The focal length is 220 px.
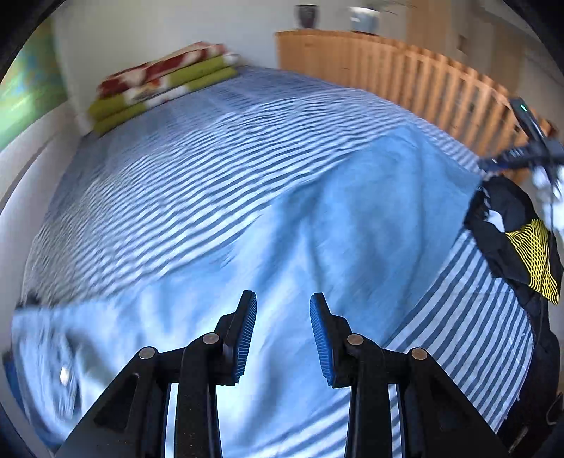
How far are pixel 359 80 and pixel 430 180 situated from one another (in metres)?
0.67

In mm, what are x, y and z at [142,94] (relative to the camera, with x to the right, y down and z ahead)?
(-751, -764, 799)

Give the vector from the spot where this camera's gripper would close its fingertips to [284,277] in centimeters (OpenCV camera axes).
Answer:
(0.0, 1.2, 12.8)

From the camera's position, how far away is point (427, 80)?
0.49 meters

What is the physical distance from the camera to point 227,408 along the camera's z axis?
0.589ft

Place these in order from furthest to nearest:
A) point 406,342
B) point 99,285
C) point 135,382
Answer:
point 99,285 → point 406,342 → point 135,382

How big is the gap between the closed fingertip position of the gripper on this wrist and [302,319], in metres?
0.12

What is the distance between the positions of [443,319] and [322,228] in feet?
0.70

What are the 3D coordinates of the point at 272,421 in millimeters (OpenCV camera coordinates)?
(-12, 193, 173)

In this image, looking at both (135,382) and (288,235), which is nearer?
(135,382)

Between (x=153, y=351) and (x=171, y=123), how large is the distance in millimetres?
828

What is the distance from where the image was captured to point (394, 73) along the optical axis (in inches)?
22.44

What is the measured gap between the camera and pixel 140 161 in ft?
1.62

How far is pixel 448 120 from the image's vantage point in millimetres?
511

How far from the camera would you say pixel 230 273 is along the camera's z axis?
26.7 cm

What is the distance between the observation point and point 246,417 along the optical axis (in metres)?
0.17

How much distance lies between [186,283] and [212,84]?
45.36 inches

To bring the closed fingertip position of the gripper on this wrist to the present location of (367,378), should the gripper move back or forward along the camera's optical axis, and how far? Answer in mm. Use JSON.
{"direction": "back", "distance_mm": 75}

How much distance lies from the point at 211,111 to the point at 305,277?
0.69 meters

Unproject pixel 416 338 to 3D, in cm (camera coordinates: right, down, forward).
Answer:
(16.0, 12.1, 21.3)

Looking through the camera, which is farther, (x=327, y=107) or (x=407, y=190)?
(x=327, y=107)

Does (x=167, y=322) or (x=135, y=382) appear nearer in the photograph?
(x=135, y=382)

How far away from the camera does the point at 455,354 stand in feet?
0.63

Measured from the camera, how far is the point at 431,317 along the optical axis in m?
0.22

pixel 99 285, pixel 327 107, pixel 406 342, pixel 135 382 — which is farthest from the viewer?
pixel 327 107

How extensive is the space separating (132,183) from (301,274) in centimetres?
46.8

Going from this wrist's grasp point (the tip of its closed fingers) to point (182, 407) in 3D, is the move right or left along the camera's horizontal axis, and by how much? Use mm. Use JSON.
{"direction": "left", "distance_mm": 28}
